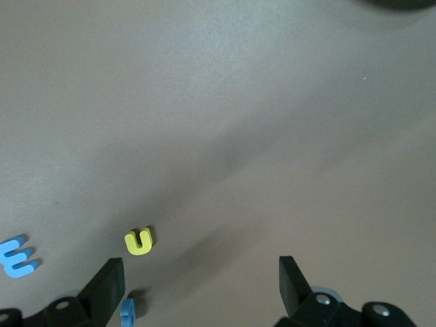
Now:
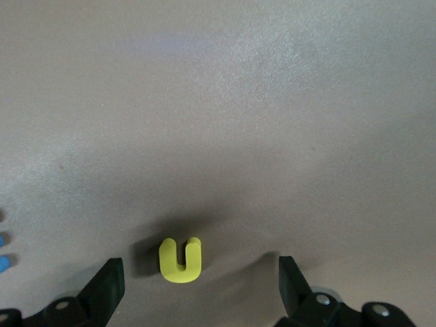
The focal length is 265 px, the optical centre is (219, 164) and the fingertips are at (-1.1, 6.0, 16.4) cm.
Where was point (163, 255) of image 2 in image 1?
[128, 241]
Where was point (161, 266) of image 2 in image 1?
[127, 247]
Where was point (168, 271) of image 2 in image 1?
[132, 249]
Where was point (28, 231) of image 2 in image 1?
[46, 242]
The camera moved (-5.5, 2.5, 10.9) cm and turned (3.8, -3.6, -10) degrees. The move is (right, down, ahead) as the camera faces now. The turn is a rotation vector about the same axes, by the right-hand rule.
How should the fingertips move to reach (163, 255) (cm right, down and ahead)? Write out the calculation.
Match in image 1: (128, 241)
Lens distortion: small
With the camera's turn undone = (128, 241) rotated by (-3.8, 3.6, 10) degrees = (131, 243)
Disparity in x = 131 − 163 = -32 px
Pixels from centre = 131 − 219 = -88 px
Depth = (focal length × move right − pixels from centre × move ahead) / disparity = (265 × (-5.5) − (-88) × 10.9) / (-32) = (-1457.5 − (-959.2)) / (-32) = -498.3 / (-32) = 15.6 cm
Right of the camera = (x − centre x) × depth / focal length = (163 − 219) × 15.6 / 265 = -3.3 cm
Down from the camera = (y − centre y) × depth / focal length = (255 − 164) × 15.6 / 265 = 5.4 cm
From the fingertips = (right, down, depth) − fingertips = (-3.3, 5.4, 15.6) − (-1.1, 6.0, 16.4) = (-2.2, -0.6, -0.8) cm
Would closing now pinch that exact spot? maybe
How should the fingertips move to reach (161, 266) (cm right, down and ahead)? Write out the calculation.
Match in image 1: (127, 247)
Lens distortion: small
With the camera's turn undone = (127, 247) rotated by (-3.8, 3.6, 10) degrees = (129, 249)
Disparity in x = 129 − 161 = -32 px
Pixels from centre = 129 − 219 = -90 px
Depth = (focal length × move right − pixels from centre × move ahead) / disparity = (265 × (-5.5) − (-90) × 10.9) / (-32) = (-1457.5 − (-981)) / (-32) = -476.5 / (-32) = 14.9 cm
Right of the camera = (x − centre x) × depth / focal length = (161 − 219) × 14.9 / 265 = -3.3 cm
Down from the camera = (y − centre y) × depth / focal length = (266 − 164) × 14.9 / 265 = 5.7 cm
From the fingertips = (right, down, depth) − fingertips = (-3.3, 5.7, 14.9) − (-1.1, 6.0, 16.4) = (-2.2, -0.3, -1.5) cm
Would closing now pinch that exact spot? maybe
